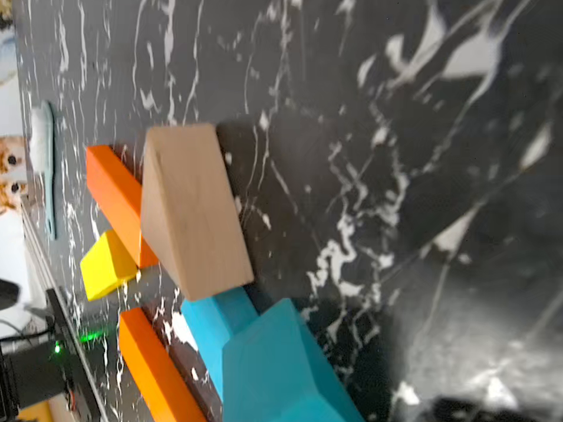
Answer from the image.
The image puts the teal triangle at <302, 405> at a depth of 9.5 cm.
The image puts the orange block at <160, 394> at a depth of 20.8 cm.
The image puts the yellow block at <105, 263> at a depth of 25.4 cm.
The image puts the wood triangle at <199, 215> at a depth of 13.9 cm.
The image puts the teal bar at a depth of 14.8 cm.
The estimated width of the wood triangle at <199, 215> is 3.5 cm.
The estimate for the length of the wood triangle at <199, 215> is 5.7 cm.
